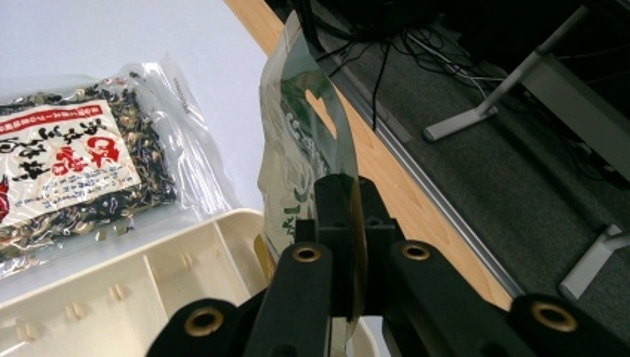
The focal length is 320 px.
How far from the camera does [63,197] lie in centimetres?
24.8

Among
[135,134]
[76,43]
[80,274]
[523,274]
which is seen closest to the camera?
[80,274]

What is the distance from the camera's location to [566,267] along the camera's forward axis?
1.28 meters

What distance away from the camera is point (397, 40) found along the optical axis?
1.76m

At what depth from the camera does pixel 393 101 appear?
1.49m

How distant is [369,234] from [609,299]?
1663mm

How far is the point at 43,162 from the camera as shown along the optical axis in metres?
0.26

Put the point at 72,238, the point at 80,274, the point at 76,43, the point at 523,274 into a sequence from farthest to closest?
the point at 523,274
the point at 76,43
the point at 72,238
the point at 80,274

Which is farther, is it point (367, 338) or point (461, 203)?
point (461, 203)

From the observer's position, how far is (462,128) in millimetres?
1494

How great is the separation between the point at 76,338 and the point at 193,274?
0.08 meters

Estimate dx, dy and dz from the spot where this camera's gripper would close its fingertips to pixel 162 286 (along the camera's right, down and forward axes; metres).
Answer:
(-0.124, 0.075, 0.131)

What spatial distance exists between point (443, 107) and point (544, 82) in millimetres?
410

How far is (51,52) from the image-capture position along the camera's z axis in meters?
0.33

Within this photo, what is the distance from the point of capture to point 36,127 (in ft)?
0.88

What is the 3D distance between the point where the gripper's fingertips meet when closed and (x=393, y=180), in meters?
0.29

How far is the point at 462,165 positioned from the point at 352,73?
2.129ft

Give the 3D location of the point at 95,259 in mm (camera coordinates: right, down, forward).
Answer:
(-162, 60, 238)

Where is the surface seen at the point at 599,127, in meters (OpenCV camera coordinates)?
(1.095, -0.197, 1.232)

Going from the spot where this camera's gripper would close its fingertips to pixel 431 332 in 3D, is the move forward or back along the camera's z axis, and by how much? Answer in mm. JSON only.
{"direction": "back", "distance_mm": 60}

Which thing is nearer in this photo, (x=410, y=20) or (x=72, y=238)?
(x=72, y=238)

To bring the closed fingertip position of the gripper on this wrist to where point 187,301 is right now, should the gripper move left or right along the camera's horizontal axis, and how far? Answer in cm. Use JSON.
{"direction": "left", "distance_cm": 10.5}

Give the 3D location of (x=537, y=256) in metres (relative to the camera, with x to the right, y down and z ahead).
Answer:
(0.877, 0.308, 1.263)

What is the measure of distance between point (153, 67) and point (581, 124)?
154.1 centimetres

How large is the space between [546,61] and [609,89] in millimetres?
341

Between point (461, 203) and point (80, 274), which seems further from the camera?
point (461, 203)

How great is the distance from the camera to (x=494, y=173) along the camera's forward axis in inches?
56.43
